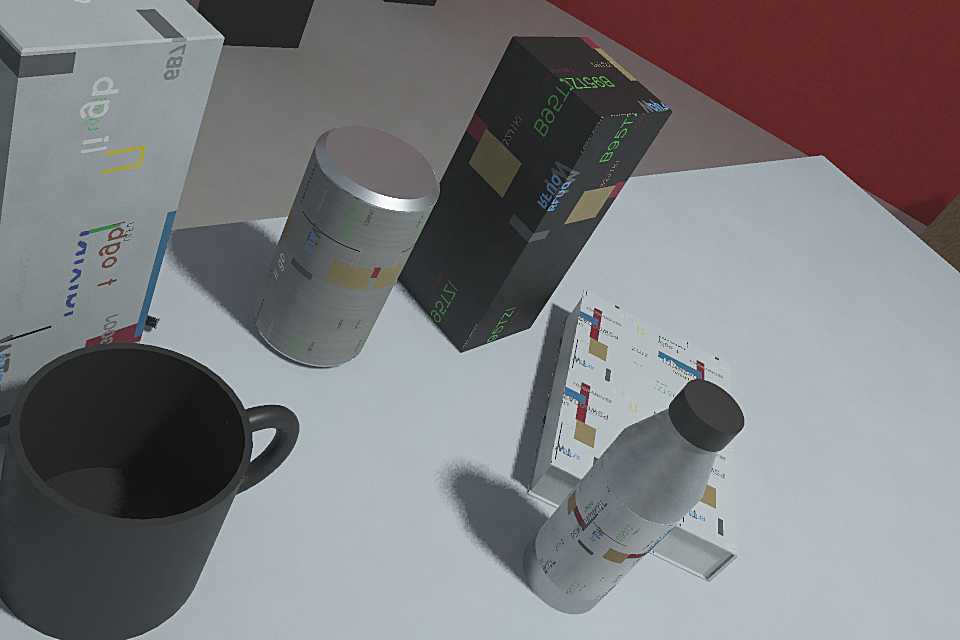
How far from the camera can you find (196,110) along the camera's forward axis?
12.95 inches

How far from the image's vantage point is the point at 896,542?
0.61 metres

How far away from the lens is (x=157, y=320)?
0.46 meters

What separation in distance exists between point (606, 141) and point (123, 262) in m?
0.25

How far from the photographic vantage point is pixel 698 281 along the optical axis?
75.7cm

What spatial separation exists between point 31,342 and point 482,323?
0.26 m

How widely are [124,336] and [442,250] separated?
0.21 metres

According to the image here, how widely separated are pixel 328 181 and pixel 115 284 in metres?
0.11

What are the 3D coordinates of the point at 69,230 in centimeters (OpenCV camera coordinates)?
(-14.9, -3.3, 32.5)

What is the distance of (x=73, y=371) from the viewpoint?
1.109ft

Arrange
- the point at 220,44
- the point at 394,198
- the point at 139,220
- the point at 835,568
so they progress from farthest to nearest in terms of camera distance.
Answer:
the point at 835,568, the point at 394,198, the point at 139,220, the point at 220,44

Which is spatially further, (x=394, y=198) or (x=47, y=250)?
(x=394, y=198)

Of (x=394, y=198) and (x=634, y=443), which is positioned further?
(x=394, y=198)

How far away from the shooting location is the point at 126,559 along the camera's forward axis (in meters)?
0.31

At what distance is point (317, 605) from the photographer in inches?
15.59

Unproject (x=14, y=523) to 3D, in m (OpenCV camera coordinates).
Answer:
(-0.162, 0.071, 0.310)

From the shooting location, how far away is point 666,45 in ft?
10.89
